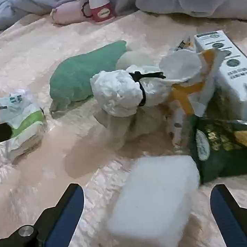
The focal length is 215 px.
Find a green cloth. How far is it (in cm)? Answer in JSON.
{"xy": [79, 73], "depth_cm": 24.7}
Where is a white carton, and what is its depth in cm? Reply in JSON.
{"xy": [241, 73], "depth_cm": 14.5}
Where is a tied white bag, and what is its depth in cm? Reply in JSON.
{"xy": [124, 91], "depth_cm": 14.2}
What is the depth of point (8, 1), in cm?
66.4
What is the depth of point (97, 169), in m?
0.183
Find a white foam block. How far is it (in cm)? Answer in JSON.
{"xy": [151, 212], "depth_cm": 11.1}
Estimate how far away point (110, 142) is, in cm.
20.5
